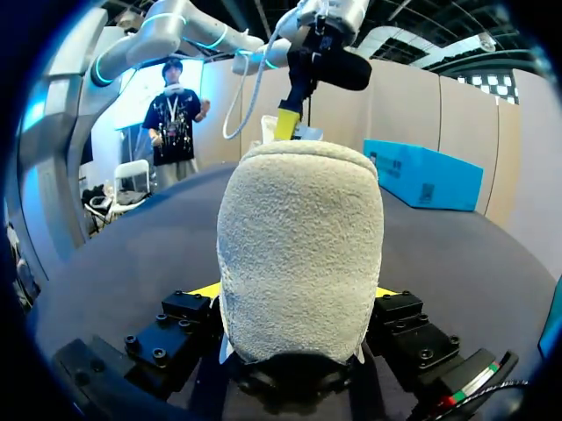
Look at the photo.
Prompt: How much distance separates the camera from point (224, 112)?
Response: 1.632m

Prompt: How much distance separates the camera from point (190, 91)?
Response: 1.070m

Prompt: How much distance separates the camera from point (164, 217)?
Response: 0.271m

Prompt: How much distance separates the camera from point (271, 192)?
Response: 0.060m

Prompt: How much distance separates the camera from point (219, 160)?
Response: 1.824m

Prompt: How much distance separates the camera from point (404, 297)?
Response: 0.074m

